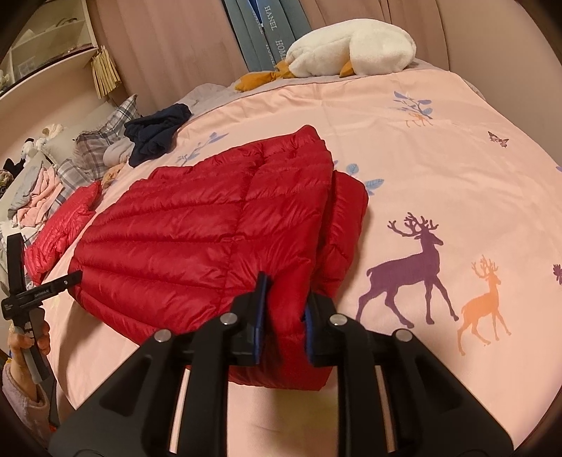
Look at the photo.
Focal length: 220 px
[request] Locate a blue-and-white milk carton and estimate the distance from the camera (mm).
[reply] I don't see any blue-and-white milk carton in this image.
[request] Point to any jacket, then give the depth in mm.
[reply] (x=210, y=225), 154 mm
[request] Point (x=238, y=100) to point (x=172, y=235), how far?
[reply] Approximately 601 mm.
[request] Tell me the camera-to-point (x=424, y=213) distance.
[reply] 186 mm or so.
